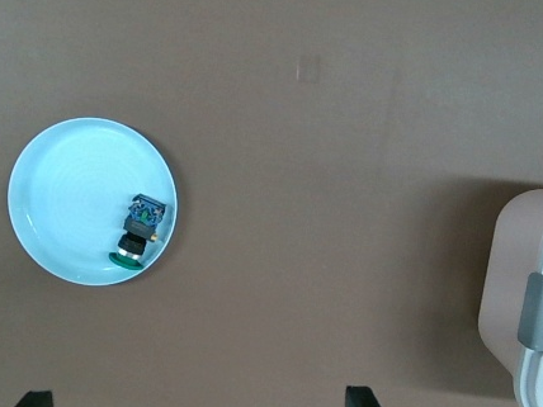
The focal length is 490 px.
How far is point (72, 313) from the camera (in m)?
0.568
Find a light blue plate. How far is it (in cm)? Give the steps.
Pixel: (81, 170)
Opposite edges: (8, 201), (175, 201)
Apparent size = 175 - 8 = 167 px
True size ≈ 18.3 cm
Distance from the camera = focal length × true size / apparent size = 490 × 18.3 / 167 = 53.7 cm
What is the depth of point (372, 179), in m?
0.539
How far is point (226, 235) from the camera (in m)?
0.551
